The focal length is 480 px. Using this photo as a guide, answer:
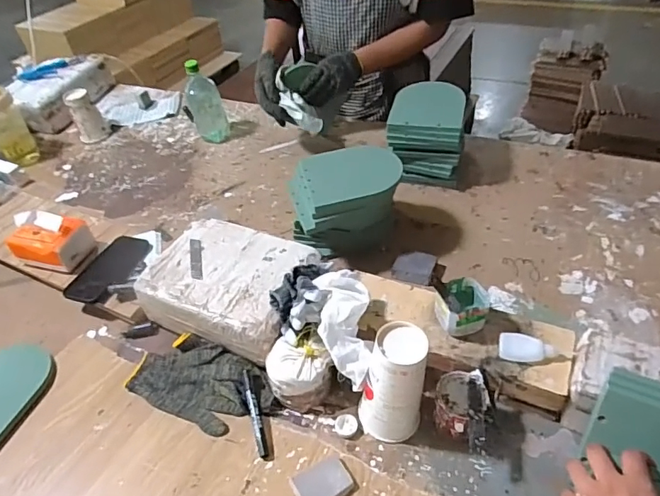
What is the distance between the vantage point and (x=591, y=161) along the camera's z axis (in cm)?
106.6

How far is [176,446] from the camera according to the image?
26.26 inches

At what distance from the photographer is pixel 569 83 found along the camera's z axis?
8.297 ft

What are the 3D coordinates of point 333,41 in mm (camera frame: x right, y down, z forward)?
(10, -533, 1230)

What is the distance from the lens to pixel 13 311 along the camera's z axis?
89.9 cm

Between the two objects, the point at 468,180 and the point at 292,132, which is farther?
the point at 292,132

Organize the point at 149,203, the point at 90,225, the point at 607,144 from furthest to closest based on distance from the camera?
the point at 607,144 → the point at 149,203 → the point at 90,225

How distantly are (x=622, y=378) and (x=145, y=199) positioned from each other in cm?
101.2

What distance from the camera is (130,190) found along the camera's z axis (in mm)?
1169

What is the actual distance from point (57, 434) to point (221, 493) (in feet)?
0.882

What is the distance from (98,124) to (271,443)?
108.9cm

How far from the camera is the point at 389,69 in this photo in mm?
1271

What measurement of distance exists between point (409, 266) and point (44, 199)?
0.886m

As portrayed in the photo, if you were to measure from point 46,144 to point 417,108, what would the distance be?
1054mm

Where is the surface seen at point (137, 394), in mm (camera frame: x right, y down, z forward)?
(-297, 225, 734)

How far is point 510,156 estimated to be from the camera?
1.102 metres

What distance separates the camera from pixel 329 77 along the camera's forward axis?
1118mm

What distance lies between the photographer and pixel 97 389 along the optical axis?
29.56 inches

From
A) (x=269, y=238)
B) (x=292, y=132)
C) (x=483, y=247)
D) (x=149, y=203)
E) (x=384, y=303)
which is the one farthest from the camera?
(x=292, y=132)

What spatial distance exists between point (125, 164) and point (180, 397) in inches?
29.68

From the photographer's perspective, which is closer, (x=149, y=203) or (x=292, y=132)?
(x=149, y=203)

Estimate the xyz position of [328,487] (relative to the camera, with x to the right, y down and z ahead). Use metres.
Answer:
(-0.001, 0.304, 0.604)

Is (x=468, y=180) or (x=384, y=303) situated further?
(x=468, y=180)
